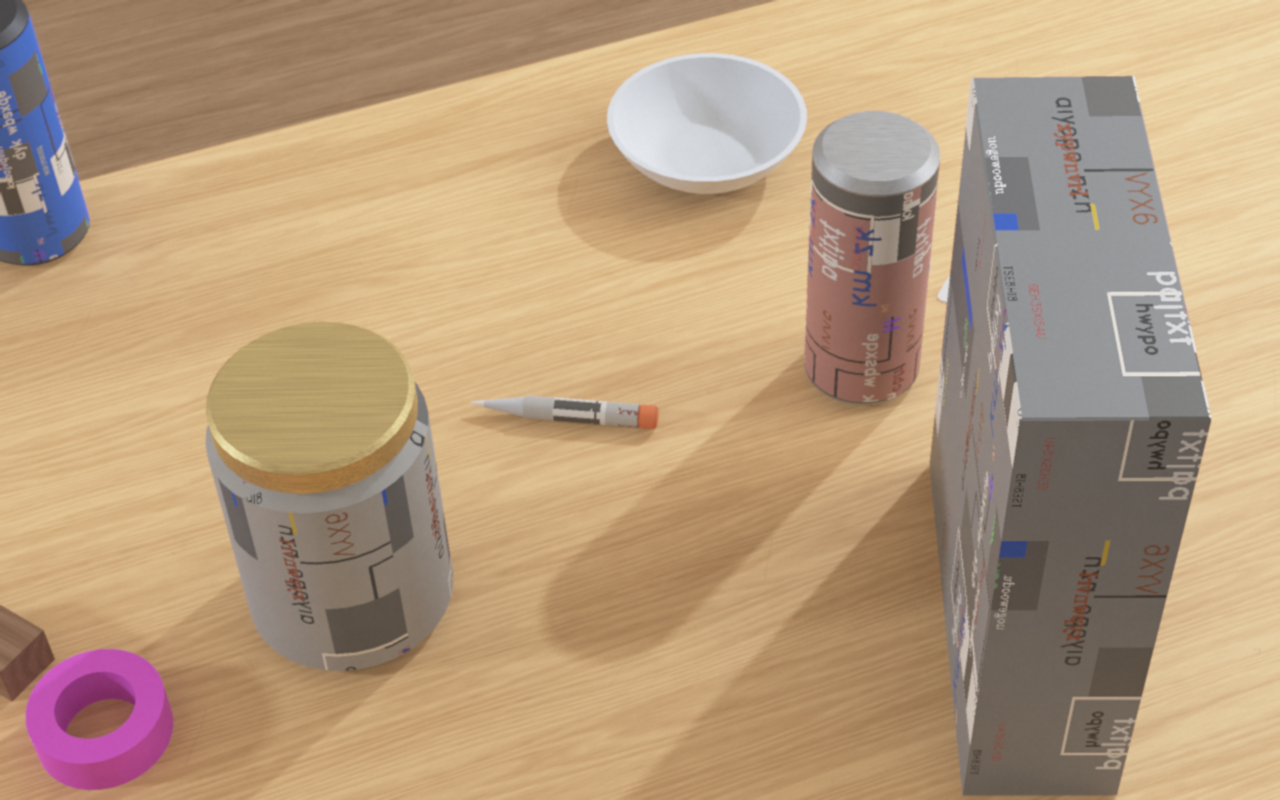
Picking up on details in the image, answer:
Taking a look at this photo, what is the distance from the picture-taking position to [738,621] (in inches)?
34.29

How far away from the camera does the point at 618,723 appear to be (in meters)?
0.838

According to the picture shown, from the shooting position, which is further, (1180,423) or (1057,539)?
(1057,539)

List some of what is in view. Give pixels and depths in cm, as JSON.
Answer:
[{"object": "can", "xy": [869, 255], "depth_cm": 87.9}, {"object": "box", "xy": [1059, 433], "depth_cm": 65.6}]

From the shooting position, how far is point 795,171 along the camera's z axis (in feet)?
3.484

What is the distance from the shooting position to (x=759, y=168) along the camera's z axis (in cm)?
102.0

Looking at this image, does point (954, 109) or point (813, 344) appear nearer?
point (813, 344)

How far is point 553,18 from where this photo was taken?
2.661 metres

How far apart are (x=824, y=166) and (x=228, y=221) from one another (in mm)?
337

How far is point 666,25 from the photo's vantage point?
2.644 m

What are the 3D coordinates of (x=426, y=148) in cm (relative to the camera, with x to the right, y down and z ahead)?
(-11.0, -13.0, 108.3)

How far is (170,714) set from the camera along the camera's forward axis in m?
0.840

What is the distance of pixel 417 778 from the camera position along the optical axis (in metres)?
0.824

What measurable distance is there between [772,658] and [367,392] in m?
0.202

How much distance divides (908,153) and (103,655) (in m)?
0.386

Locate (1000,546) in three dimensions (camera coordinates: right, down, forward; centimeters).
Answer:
(12.0, 4.9, 69.8)

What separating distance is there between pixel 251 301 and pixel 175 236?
65 millimetres

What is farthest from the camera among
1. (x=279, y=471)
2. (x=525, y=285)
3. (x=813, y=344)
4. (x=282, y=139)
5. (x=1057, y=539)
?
(x=282, y=139)
